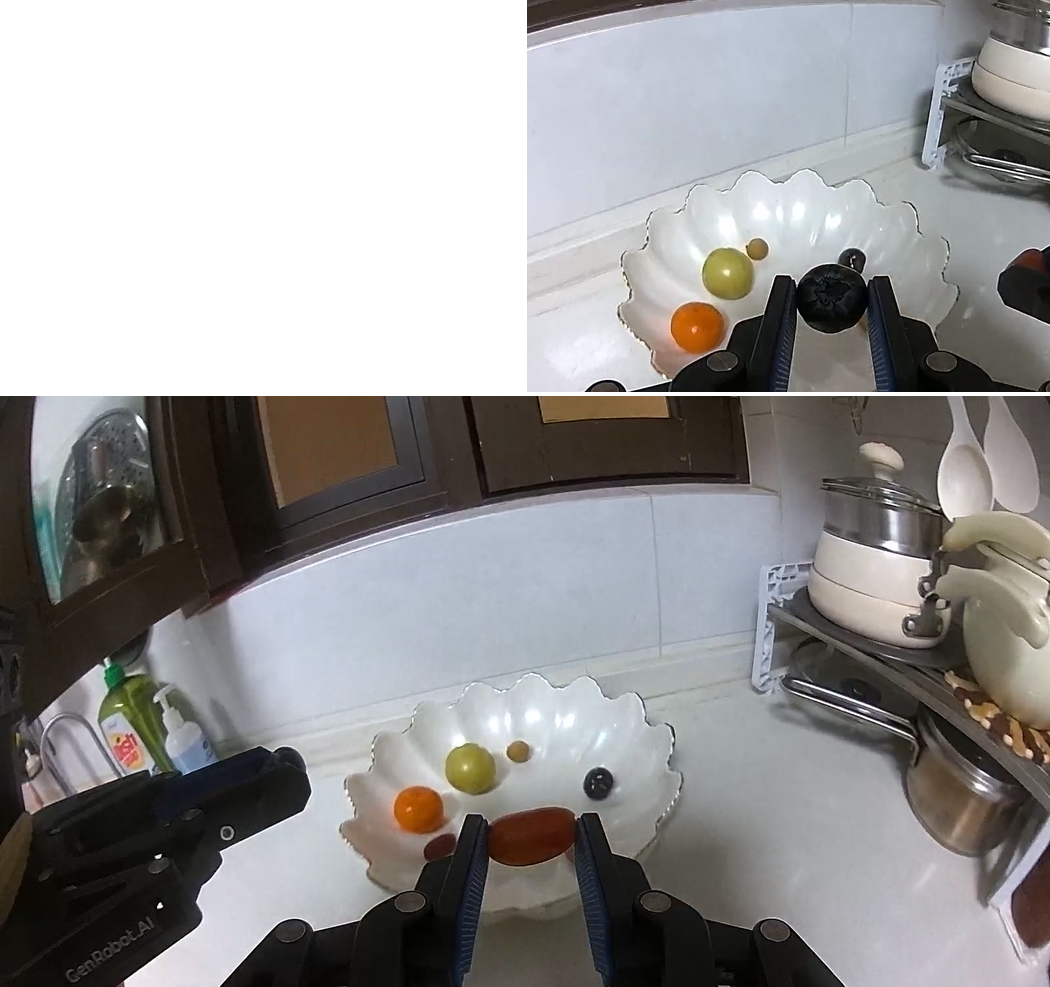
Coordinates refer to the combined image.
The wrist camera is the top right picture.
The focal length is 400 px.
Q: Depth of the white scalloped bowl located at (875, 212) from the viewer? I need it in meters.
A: The z-distance from the camera to the white scalloped bowl located at (875, 212) is 0.41 m.
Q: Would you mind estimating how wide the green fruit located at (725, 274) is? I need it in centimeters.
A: The physical width of the green fruit located at (725, 274) comes out to 5 cm.
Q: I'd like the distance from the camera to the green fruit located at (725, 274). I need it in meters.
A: Measured from the camera, the green fruit located at (725, 274) is 0.33 m away.
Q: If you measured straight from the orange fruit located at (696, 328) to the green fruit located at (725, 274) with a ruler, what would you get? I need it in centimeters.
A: The straight-line distance between the orange fruit located at (696, 328) and the green fruit located at (725, 274) is 6 cm.
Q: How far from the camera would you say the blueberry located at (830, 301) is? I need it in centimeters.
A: The distance between the lens and the blueberry located at (830, 301) is 12 cm.
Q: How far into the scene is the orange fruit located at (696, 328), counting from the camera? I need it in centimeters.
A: In camera coordinates, the orange fruit located at (696, 328) has a depth of 28 cm.
